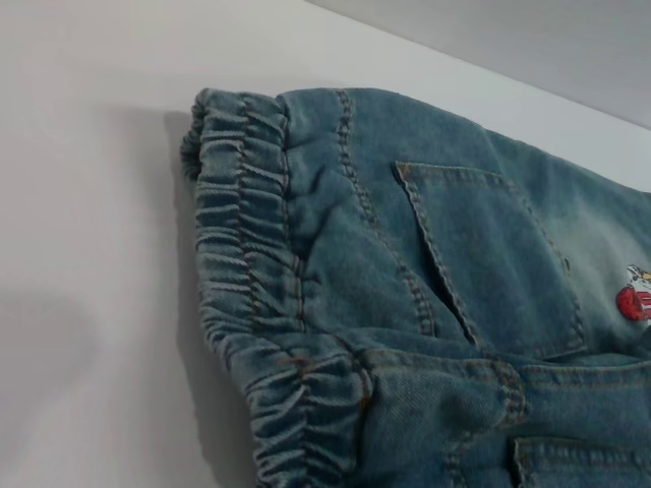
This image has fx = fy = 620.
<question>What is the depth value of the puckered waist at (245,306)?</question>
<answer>223 mm.</answer>
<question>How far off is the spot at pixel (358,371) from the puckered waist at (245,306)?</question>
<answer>46 mm.</answer>
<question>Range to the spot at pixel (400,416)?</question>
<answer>218 mm.</answer>
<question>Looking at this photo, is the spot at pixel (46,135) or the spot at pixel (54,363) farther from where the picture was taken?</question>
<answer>The spot at pixel (46,135).</answer>
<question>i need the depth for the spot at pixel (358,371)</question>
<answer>217 mm.</answer>
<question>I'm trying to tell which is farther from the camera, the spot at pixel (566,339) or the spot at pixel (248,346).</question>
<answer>The spot at pixel (566,339).</answer>
